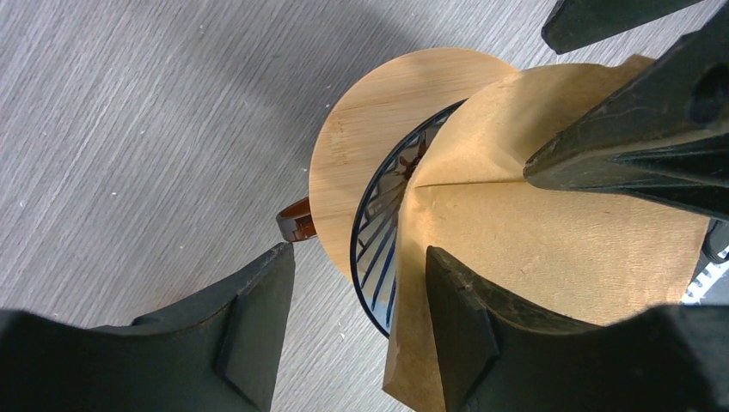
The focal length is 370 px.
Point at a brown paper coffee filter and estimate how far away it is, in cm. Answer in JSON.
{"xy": [593, 253], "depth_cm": 13.6}
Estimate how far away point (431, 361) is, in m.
0.120
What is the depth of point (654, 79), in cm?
6.9
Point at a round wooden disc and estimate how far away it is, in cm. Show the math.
Pixel: (431, 77)
Opposite edges: (315, 223), (457, 48)
Size in the image = √((457 - 315)² + (223 - 48)²) = 225 px
Actual size ≈ 9.5 cm
Distance from the camera = focal length · actual size / size in the image = 370 · 9.5 / 225 = 15.6 cm
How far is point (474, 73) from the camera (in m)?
0.155
